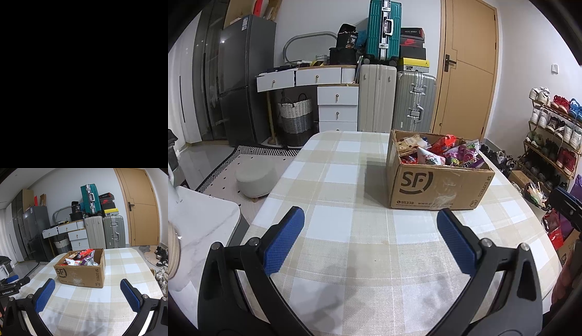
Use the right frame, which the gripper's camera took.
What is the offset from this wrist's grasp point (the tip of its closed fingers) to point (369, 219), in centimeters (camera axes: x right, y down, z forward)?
(-0.5, 8.2, 18.3)

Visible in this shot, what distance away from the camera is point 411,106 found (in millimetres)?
1593

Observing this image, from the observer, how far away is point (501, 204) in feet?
1.071

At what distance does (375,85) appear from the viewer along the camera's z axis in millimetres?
1503

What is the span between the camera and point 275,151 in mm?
1699

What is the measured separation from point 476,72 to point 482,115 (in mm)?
787

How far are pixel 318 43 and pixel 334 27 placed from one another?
29.0cm

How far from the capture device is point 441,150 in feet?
1.216

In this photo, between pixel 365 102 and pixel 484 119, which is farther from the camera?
pixel 484 119

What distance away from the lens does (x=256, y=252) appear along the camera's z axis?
0.055 m

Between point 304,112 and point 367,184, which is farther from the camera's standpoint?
point 304,112

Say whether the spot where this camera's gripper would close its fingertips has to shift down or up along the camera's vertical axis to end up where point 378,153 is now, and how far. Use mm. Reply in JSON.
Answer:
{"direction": "up", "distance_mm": 68}

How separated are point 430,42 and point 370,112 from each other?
141.4cm

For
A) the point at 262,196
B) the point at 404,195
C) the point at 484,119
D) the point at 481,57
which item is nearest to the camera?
the point at 404,195

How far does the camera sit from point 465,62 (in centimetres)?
180.6

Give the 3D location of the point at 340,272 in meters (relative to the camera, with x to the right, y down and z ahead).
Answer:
(-0.049, 0.176, 0.210)

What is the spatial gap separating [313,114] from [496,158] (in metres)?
2.599

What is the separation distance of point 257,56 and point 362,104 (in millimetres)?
1466

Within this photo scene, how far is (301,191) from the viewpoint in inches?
14.40

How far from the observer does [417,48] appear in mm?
1386

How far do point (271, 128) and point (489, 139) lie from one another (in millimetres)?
3666

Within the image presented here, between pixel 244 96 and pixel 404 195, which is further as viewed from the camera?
pixel 244 96

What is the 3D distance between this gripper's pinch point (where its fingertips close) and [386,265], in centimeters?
16.5

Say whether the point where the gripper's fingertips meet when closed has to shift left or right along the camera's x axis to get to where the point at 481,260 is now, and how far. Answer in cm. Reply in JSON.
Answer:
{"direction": "right", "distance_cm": 5.3}

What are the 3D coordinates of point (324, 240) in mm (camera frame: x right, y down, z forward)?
(-87, 143, 260)

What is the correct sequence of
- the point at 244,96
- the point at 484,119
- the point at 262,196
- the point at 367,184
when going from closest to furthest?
the point at 367,184, the point at 262,196, the point at 244,96, the point at 484,119

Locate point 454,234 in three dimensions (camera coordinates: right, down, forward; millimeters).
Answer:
(52, 45, 82)
